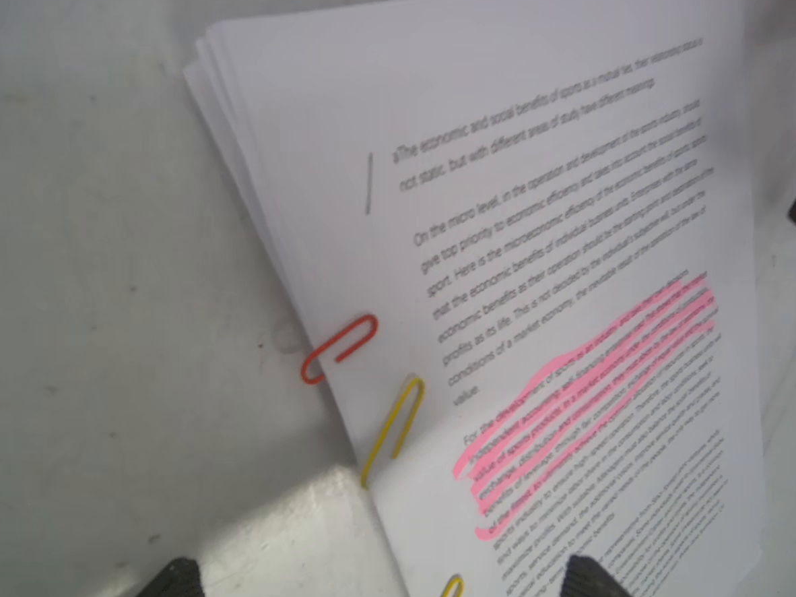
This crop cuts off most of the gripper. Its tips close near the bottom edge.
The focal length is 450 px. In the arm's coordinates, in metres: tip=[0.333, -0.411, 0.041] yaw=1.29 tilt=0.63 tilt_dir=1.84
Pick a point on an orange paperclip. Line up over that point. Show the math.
Orange paperclip: at (339, 347)
Where the gripper would land: (323, 526)
Error right in the picture ≈ 0.005 m
Error up in the picture ≈ 0.042 m
Picture right, in the arm's axes = (cos(yaw), sin(yaw)) = (cos(1.29), sin(1.29)) = (0.277, 0.961)
Picture up, in the arm's axes = (-sin(yaw), cos(yaw)) = (-0.961, 0.277)
Move = error right × picture right + error up × picture up = 0.005 × (0.277, 0.961) + 0.042 × (-0.961, 0.277) = (-0.039, 0.016) m
Goal = tip + move = (0.333, -0.411) + (-0.039, 0.016) = (0.294, -0.395) m
Distance to move = √((-0.039)² + 0.016²) = 0.042 m
Lined up to begin with (within 0.02 m)? 0.042 ≥ 0.02, so no
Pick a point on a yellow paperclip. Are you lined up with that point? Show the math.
Yellow paperclip: at (394, 428)
Where the gripper would land: (323, 526)
Error right in the picture ≈ 0.020 m
Error up in the picture ≈ 0.019 m
Picture right, in the arm's axes = (cos(yaw), sin(yaw)) = (cos(1.29), sin(1.29)) = (0.277, 0.961)
Picture up, in the arm's axes = (-sin(yaw), cos(yaw)) = (-0.961, 0.277)
Move = error right × picture right + error up × picture up = 0.020 × (0.277, 0.961) + 0.019 × (-0.961, 0.277) = (-0.013, 0.024) m
Goal = tip + move = (0.333, -0.411) + (-0.013, 0.024) = (0.320, -0.387) m
Distance to move = √((-0.013)² + 0.024²) = 0.027 m
Lined up (within 0.02 m)? 0.027 ≥ 0.02, so no
